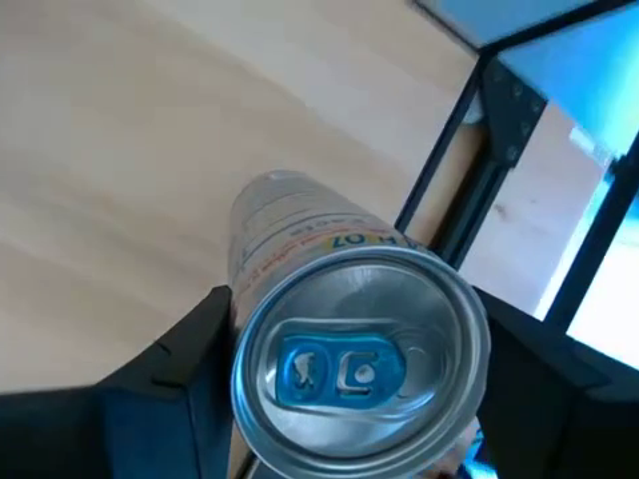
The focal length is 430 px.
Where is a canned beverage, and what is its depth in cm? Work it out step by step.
Position in the image: (363, 354)
Edge pixels: (243, 326), (484, 322)
Size in pixels = √((484 - 243)² + (326 - 322)²) = 241 px
Real size ≈ 4.7 cm
Depth = focal length · real size / size in pixels = 430 · 4.7 / 241 = 8.4 cm
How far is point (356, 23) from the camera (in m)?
0.25
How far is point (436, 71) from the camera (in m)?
0.27
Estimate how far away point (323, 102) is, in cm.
24.9
